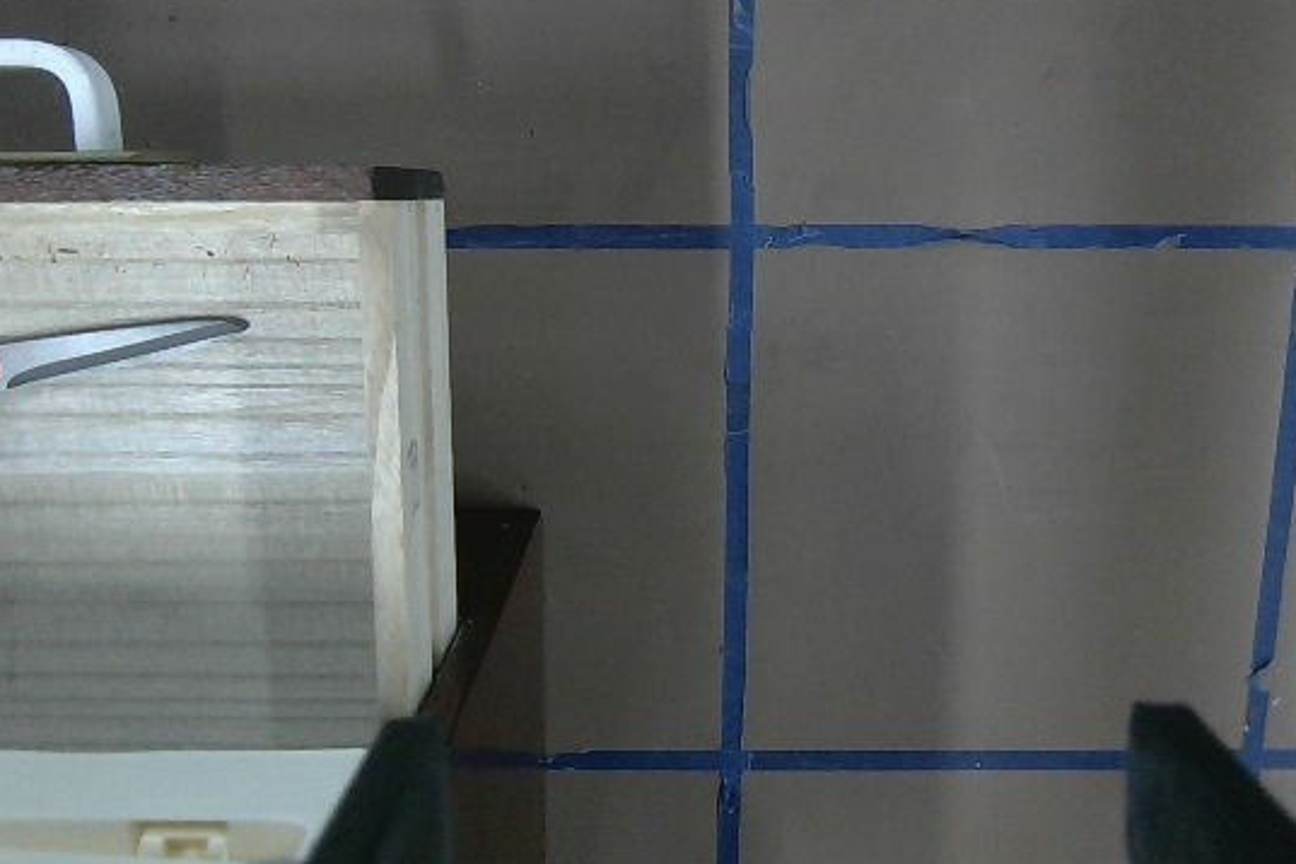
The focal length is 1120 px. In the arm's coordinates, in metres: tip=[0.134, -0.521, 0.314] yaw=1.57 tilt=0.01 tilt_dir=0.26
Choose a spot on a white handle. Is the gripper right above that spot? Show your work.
White handle: pixel (92, 95)
Where the gripper would land: (722, 372)
Error right in the image ~ -0.217 m
Error up in the image ~ 0.114 m
Image right, in the arm's axes = (cos(yaw), sin(yaw)) = (cos(1.57), sin(1.57)) = (0.001, 1.000)
Image up, in the arm's axes = (-sin(yaw), cos(yaw)) = (-1.000, 0.001)
Move = error right * image right + error up * image up = -0.217 * (0.001, 1.000) + 0.114 * (-1.000, 0.001) = (-0.114, -0.217) m
New position = tip + move = (0.134, -0.521) + (-0.114, -0.217) = (0.020, -0.738) m
Distance to move = sqrt((-0.114)**2 + (-0.217)**2) = 0.245 m
Lined up (within 0.02 m)? 0.245 >= 0.02, so no
